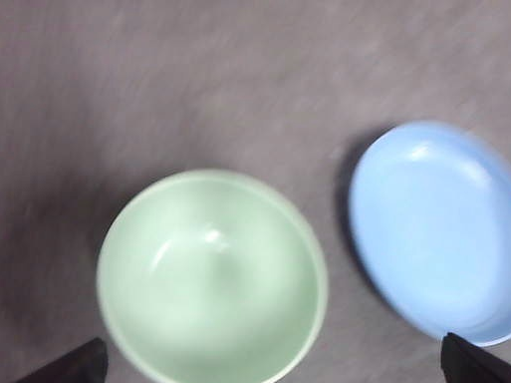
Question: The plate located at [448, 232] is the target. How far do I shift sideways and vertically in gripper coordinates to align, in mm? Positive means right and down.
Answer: (155, 67)

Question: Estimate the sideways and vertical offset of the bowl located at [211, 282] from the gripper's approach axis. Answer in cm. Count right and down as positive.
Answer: (-4.8, 7.3)

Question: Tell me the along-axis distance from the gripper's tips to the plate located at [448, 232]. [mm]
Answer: 281

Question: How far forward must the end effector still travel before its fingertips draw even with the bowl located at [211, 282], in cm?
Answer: 19.1

